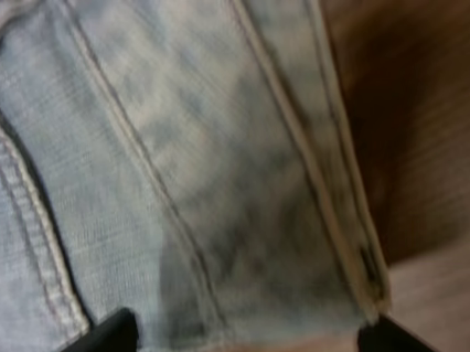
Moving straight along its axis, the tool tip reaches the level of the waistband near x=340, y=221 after 1.7 cm.
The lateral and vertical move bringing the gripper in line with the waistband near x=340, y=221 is 2.6 cm to the right and 2.3 cm up.
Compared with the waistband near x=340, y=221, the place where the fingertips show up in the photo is lower.
